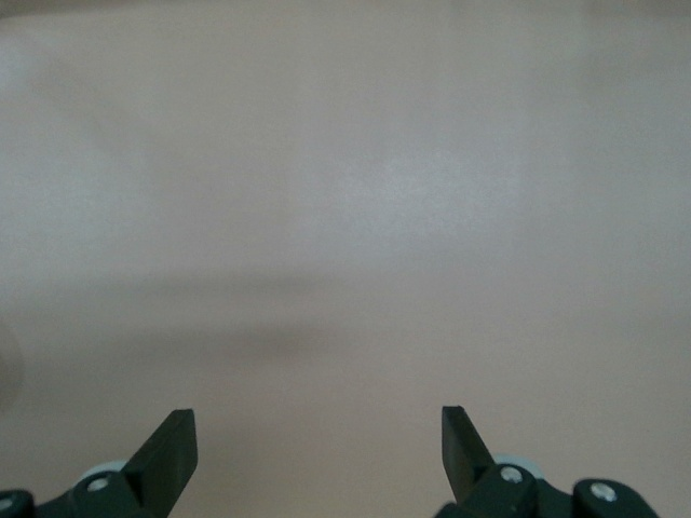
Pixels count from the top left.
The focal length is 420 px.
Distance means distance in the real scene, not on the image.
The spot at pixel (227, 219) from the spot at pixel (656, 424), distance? About 70.7 centimeters.
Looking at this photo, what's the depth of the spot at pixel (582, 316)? About 60.9 centimeters.
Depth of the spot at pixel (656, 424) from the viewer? About 62.0 centimeters.
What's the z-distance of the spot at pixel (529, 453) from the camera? About 62.6 centimeters.
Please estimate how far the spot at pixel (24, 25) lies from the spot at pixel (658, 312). About 99.7 centimeters.
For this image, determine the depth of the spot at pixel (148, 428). About 62.5 centimeters.
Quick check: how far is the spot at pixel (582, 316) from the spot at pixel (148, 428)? About 66.8 centimeters.
